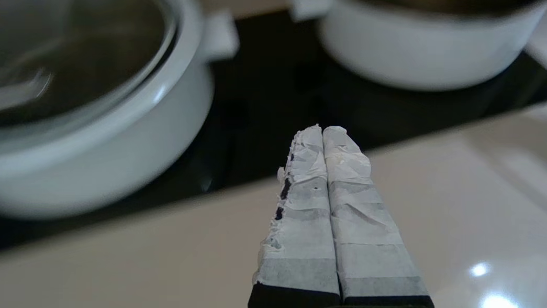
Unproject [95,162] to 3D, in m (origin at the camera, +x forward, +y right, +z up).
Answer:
(0.353, -0.179, -0.009)

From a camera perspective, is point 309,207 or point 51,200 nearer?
point 309,207

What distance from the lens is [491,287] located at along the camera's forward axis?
0.315 meters

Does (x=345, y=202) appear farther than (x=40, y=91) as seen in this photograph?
No

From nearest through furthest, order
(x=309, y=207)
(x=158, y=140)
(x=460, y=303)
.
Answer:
(x=309, y=207) → (x=460, y=303) → (x=158, y=140)

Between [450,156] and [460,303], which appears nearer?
[460,303]

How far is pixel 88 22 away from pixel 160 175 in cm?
23.7

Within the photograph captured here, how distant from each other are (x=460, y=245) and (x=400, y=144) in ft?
0.469

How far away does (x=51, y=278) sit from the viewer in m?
0.355

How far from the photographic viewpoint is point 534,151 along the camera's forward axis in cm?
39.9

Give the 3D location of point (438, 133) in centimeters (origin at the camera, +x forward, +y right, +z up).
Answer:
(43.6, 21.8, 2.7)

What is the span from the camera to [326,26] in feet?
1.624

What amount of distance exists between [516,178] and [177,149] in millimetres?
409

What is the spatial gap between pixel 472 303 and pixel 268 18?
1.779 ft

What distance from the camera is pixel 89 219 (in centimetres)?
39.4

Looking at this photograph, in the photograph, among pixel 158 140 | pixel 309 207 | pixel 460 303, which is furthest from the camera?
pixel 158 140

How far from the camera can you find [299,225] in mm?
89

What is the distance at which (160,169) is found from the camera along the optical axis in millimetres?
422

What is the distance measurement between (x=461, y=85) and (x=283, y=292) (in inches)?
19.28

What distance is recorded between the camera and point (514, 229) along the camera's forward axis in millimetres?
348

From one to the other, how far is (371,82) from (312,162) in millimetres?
420

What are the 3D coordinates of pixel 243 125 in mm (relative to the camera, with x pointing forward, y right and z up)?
(466, -40, 38)

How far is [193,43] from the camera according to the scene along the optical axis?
0.389m
